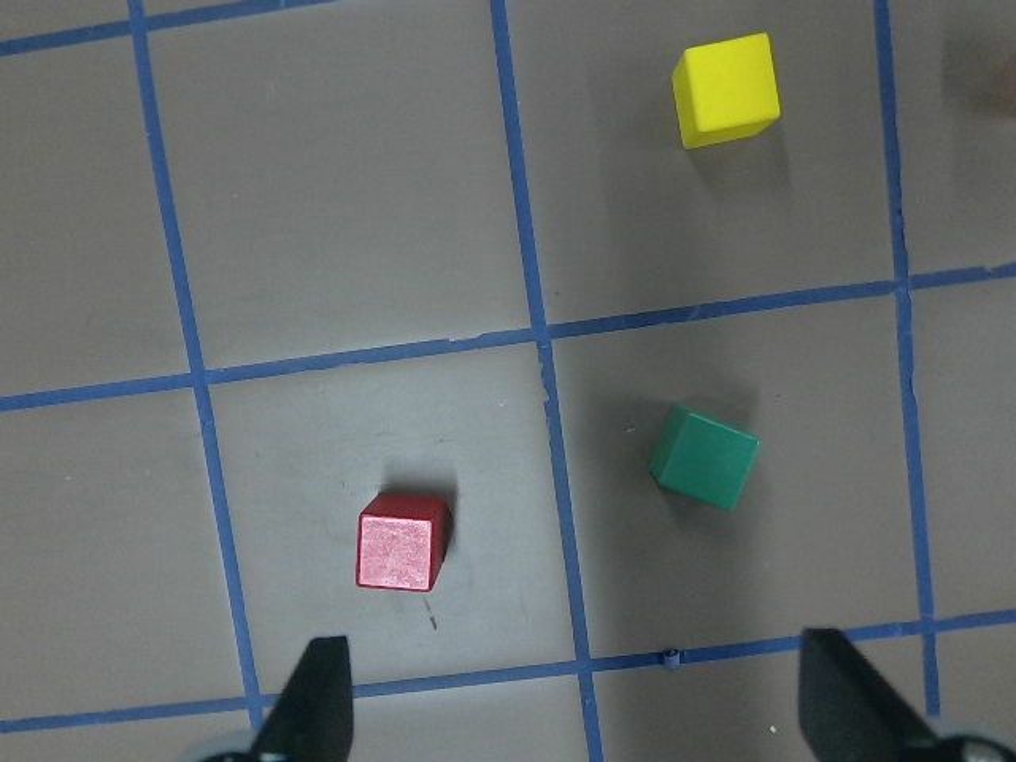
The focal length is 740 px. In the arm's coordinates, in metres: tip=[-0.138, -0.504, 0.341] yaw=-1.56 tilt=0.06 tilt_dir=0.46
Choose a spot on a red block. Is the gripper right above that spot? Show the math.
Red block: at (404, 527)
Where the gripper would land: (548, 439)
Error right in the image ≈ -0.092 m
Error up in the image ≈ -0.048 m
Image right, in the arm's axes = (cos(yaw), sin(yaw)) = (cos(-1.56), sin(-1.56)) = (0.011, -1.000)
Image up, in the arm's axes = (-sin(yaw), cos(yaw)) = (1.000, 0.011)
Move = error right × image right + error up × image up = -0.092 × (0.011, -1.000) + (-0.048) × (1.000, 0.011) = (-0.049, 0.091) m
Target = tip + move = (-0.138, -0.504) + (-0.049, 0.091) = (-0.187, -0.413) m
Distance to move = √((-0.049)² + 0.091²) = 0.103 m
Lined up (within 0.02 m)? 0.103 ≥ 0.02, so no
